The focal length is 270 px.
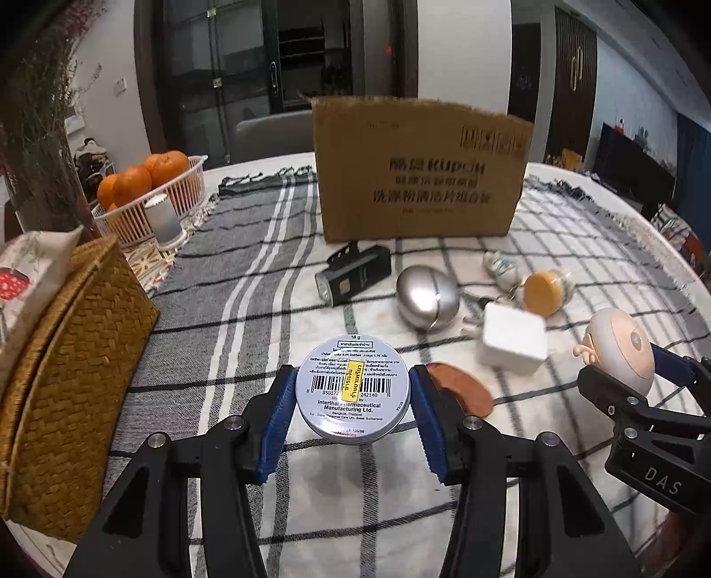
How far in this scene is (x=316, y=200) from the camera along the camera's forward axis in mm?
383

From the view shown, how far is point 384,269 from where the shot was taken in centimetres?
24.6

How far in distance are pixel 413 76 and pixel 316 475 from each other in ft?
5.312

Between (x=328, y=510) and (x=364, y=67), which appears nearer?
(x=328, y=510)

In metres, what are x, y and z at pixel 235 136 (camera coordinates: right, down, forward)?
(-0.315, -0.446, 0.587)

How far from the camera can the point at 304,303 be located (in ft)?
0.765

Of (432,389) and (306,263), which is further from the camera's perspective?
(306,263)

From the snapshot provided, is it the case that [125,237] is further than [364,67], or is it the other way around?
[364,67]

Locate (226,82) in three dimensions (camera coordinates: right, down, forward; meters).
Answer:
(-0.705, -1.231, 1.039)

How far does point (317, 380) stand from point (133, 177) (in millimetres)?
423

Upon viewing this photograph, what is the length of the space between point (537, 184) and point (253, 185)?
2.040 ft

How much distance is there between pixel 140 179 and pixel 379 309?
1.322 feet

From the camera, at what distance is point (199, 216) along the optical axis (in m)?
0.378

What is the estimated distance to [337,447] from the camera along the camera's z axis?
0.483 feet

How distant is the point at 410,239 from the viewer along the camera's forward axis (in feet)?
0.979

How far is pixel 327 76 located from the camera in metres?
2.579

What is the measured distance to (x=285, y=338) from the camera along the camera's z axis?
0.208m

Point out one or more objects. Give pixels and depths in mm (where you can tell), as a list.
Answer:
- open cardboard box [422,174]: 237 mm
- silver egg-shaped case [427,298]: 197 mm
- white charger [511,345]: 167 mm
- yellow-lidded jar [545,289]: 196 mm
- black flashlight [353,276]: 228 mm
- woven tissue box [67,356]
